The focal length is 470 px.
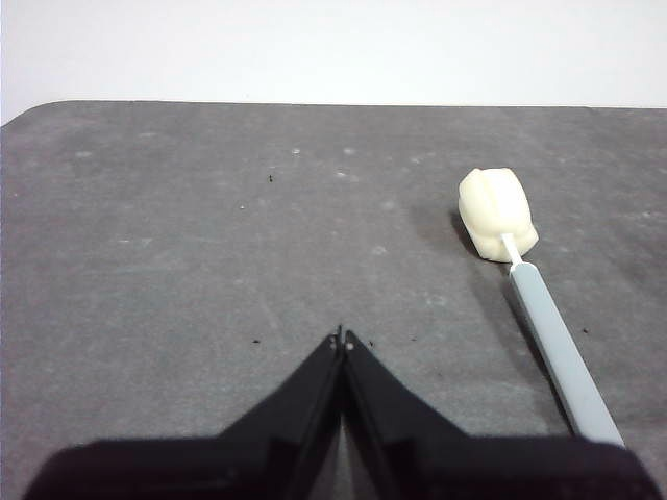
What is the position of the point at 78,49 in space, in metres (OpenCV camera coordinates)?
(-0.362, -0.278, 0.654)

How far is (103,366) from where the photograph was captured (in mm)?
276

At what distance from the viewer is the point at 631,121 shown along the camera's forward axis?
2.389 ft

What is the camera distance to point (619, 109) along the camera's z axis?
77.6cm

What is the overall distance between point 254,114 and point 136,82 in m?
0.176

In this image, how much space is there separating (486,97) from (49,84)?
64.6cm

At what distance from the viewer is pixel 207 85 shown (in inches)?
27.38

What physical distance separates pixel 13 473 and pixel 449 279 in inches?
11.33

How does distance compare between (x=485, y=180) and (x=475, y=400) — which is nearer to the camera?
(x=475, y=400)

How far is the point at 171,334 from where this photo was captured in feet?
0.982

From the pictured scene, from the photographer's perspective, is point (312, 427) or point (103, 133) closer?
point (312, 427)

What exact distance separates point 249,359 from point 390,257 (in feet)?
0.497

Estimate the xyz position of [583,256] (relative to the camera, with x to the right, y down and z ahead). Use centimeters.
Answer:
(20.2, 0.5, 39.8)

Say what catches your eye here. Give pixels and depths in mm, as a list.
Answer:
- cup brush [527,281]: 320 mm

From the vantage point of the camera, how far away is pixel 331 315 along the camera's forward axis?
321 millimetres

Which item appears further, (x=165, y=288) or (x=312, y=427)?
(x=165, y=288)

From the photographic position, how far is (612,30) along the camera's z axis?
27.88 inches

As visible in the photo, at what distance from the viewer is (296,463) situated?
7.2cm
